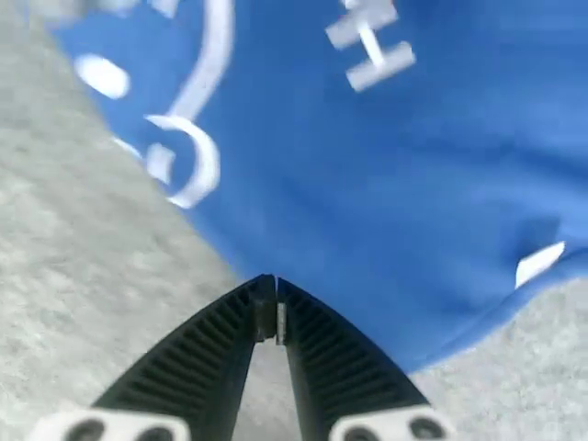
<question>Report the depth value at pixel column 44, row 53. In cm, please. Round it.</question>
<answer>~13 centimetres.</answer>
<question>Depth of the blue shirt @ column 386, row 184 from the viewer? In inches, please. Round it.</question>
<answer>~6 inches.</answer>
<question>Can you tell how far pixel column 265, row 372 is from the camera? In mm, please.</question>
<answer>~201 millimetres.</answer>
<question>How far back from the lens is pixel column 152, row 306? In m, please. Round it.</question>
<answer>~0.18 metres.</answer>
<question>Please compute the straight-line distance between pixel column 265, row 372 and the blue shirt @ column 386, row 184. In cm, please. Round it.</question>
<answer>~11 centimetres.</answer>
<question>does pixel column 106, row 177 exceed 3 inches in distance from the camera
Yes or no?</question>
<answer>Yes.</answer>
